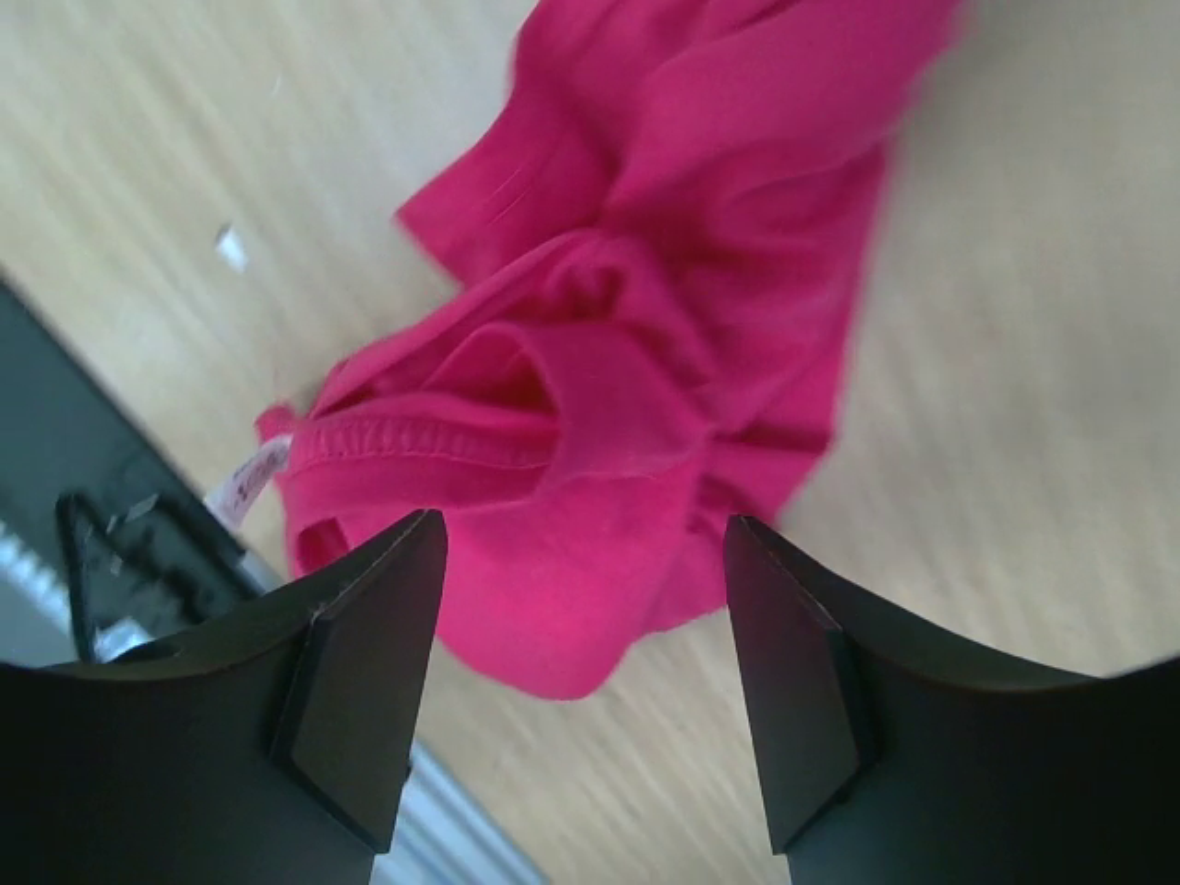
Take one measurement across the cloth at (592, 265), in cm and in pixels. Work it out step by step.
Real size ≈ 15.4 cm
Edge pixels: (448, 170), (832, 425)
Apparent size = sqrt((832 - 448)^2 + (425 - 170)^2) = 461 px
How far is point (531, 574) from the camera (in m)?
0.237
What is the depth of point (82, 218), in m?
0.270
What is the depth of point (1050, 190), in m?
0.223
